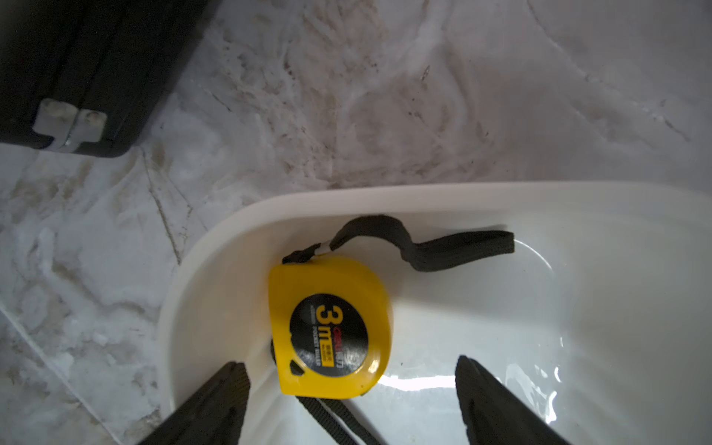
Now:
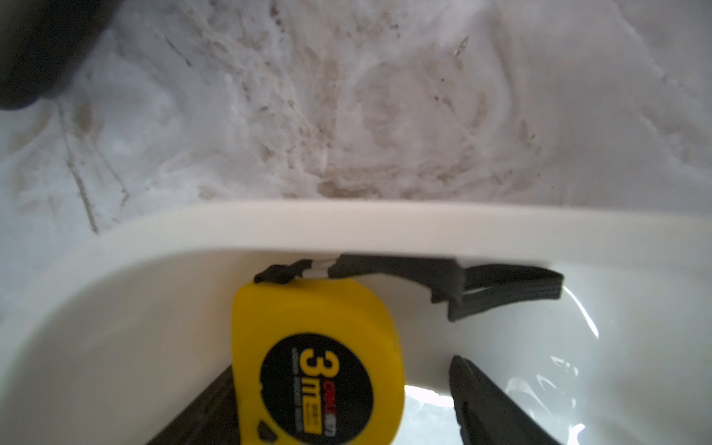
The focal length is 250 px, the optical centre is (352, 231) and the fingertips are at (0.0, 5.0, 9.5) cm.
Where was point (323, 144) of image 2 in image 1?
[329, 156]
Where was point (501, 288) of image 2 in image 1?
[466, 248]
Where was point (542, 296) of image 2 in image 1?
[500, 252]
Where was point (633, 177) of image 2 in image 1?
[570, 155]
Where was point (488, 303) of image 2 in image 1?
[455, 260]
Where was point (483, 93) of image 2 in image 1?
[445, 105]
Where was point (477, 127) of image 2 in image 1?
[443, 131]
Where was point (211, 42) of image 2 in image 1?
[244, 92]
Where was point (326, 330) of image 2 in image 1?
[332, 290]
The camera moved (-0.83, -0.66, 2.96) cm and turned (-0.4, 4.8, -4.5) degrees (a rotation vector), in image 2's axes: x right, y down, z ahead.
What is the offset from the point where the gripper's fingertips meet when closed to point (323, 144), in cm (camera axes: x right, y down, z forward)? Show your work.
Match in image 1: (329, 156)
Lens distortion: small
Corrected for the turn = (329, 156) rotated by (0.4, -4.8, 4.5) degrees = (314, 151)
Disparity in x = 314 - 323 = -9 px, too small to triangulate
Depth by eye ≈ 9.1 cm
Right of the camera ≈ -1.0 cm
Down from the camera ≈ -3.0 cm
Offset = (right, down, depth) - fingertips = (-1.0, -3.0, 9.1) - (0.0, 5.0, 9.5) = (-1.0, -8.0, -0.4) cm
Between the fingers? no
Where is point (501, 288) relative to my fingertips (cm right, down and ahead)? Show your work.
Match in image 1: (466, 248)
Lens distortion: small
Corrected for the turn = (466, 248) rotated by (0.4, -4.8, 4.5) degrees = (440, 253)
Disparity in x = 440 - 501 = -61 px
Pixels from centre = 440 - 352 = 88 px
Depth = (focal length · move right - pixels from centre · move ahead) / disparity = (250 · (-0.83) - 88 · 2.96) / (-61) = (-207.5 - 260.48) / (-61) = -467.98 / (-61) = 7.7 cm
Right of the camera ≈ 4.6 cm
Down from the camera ≈ 1.6 cm
Offset = (right, down, depth) - fingertips = (4.6, 1.6, 7.7) - (0.0, 5.0, 9.5) = (4.6, -3.4, -1.8) cm
Between the fingers? no
